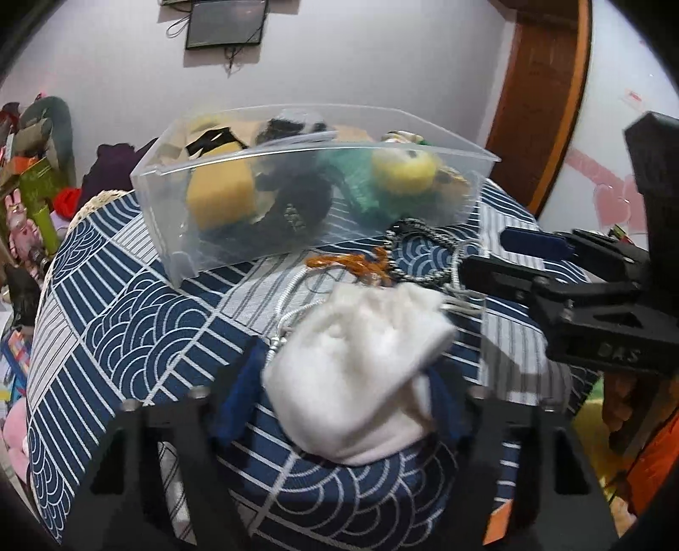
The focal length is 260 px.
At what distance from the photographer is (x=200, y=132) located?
202mm

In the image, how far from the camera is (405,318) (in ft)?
0.300

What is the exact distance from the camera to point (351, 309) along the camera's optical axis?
100mm

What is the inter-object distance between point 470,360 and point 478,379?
13 mm

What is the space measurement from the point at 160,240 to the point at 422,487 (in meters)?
0.173

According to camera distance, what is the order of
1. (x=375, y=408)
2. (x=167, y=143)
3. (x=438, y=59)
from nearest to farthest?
1. (x=375, y=408)
2. (x=167, y=143)
3. (x=438, y=59)

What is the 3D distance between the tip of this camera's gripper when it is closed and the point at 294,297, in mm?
36

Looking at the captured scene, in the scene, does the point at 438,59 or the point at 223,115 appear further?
the point at 438,59

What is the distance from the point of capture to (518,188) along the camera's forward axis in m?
1.637

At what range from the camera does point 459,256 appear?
0.605 ft

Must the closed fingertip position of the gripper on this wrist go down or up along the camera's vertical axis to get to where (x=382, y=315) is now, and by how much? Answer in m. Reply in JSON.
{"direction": "up", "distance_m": 0.019}

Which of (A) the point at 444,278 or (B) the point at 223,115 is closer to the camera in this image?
(A) the point at 444,278

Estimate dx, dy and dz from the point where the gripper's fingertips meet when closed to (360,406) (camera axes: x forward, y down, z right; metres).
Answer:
(-0.052, 0.009, 0.007)

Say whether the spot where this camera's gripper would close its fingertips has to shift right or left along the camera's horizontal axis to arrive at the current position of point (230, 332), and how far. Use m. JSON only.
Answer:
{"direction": "left", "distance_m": 0.057}

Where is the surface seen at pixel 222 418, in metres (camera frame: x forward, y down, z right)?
(0.067, 0.045, -0.037)

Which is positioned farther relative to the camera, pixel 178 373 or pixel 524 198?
pixel 524 198

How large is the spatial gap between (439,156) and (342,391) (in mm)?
153

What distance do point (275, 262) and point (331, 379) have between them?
0.309 ft

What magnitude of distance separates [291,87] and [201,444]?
5.185 ft

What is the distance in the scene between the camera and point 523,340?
0.131 metres

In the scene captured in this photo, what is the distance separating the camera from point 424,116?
1.574 m

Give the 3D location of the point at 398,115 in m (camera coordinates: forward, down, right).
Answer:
(0.275, -0.196, 0.072)

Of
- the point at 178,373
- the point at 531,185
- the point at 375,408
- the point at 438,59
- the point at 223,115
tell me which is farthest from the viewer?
the point at 531,185

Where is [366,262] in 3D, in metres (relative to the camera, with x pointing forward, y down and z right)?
(0.164, -0.007, 0.017)

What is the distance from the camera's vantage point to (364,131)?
11.21 inches

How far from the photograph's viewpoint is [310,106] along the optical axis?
9.32 inches

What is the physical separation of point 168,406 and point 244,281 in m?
0.092
